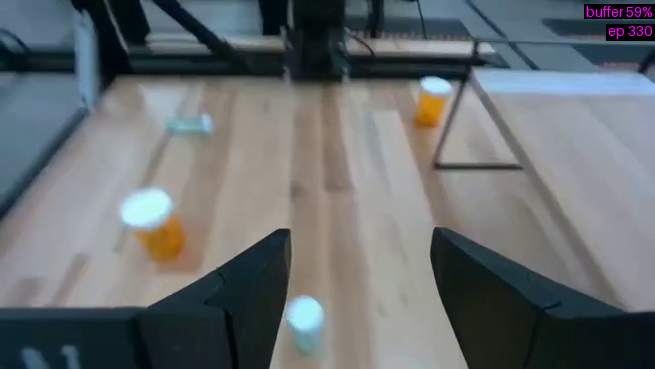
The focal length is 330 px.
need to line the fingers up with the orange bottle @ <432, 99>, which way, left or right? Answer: right
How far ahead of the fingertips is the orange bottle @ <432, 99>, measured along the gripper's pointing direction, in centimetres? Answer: 41.5
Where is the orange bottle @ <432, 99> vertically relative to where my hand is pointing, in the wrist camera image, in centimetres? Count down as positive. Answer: -0.2
